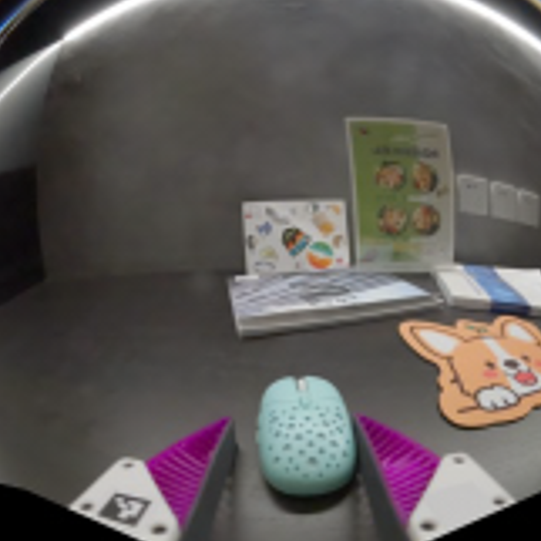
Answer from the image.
Operator: I want to know how far point x=478, y=418 is from the camera.
[1] 8.1 cm
[2] 16.6 cm
[3] 3.9 cm
Robot: 2
Operator: Are the camera and point x=462, y=314 separated by more than 80 cm?
[1] No
[2] Yes
Robot: 1
Operator: From where this photo was taken, how far away is point x=428, y=371?
[1] 42.1 cm
[2] 14.2 cm
[3] 72.6 cm
[4] 24.4 cm
Robot: 4
Operator: Say how far point x=428, y=371 is from point x=99, y=166.
[1] 83.6 cm
[2] 356.1 cm
[3] 735.1 cm
[4] 172.5 cm
Robot: 1
Operator: distance camera point x=179, y=330
[1] 109.4 cm
[2] 21.2 cm
[3] 36.6 cm
[4] 63.3 cm
Robot: 3
Operator: Estimate how far from the lens point x=230, y=270 is.
[1] 126.5 cm
[2] 66.0 cm
Robot: 2
